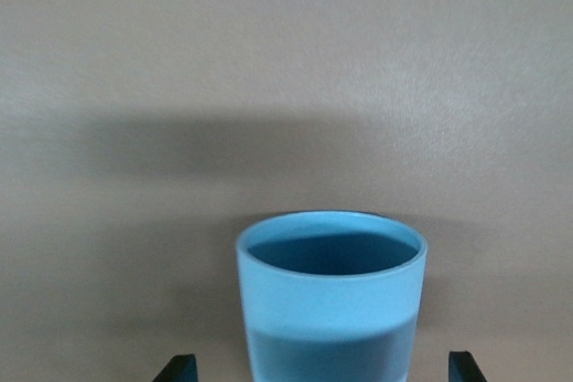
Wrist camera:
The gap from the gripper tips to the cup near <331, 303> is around 1.1 in.
